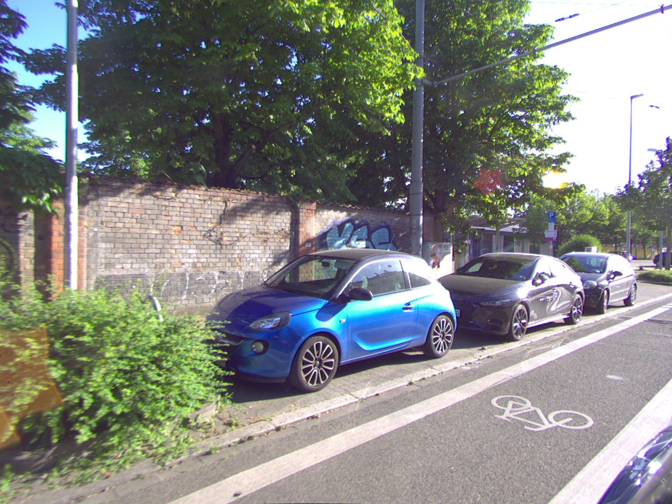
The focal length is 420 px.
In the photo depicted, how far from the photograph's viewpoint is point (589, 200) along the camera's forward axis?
53.8 metres

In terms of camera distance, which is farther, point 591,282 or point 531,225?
point 531,225

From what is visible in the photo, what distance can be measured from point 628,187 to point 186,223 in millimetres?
22493

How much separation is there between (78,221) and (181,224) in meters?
1.61

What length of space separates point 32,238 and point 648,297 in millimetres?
16596

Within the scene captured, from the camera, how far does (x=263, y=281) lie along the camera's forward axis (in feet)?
18.8

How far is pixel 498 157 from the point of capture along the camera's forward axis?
39.5 feet

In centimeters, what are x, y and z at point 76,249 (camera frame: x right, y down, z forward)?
(-377, -3, 585)

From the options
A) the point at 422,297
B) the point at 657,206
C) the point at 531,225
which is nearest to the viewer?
the point at 422,297

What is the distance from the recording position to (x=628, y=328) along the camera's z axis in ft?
27.9

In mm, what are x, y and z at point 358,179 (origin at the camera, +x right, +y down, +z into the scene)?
(869, -2739, 16542)

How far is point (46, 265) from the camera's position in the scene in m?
5.74

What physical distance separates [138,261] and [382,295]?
405cm

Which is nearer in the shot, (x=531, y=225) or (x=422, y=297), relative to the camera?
(x=422, y=297)

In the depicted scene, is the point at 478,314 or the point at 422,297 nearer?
the point at 422,297

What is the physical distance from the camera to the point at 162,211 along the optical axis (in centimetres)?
691

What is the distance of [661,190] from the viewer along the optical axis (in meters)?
20.4

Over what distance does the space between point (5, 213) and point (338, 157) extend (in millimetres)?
6699

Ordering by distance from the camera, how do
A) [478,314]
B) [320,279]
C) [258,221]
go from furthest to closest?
[258,221], [478,314], [320,279]

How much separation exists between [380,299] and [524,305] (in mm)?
3551

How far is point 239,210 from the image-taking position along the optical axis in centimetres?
796

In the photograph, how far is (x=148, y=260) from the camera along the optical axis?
22.1ft

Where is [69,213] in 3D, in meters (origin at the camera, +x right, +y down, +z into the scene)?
(-3.72, -0.52, 5.61)
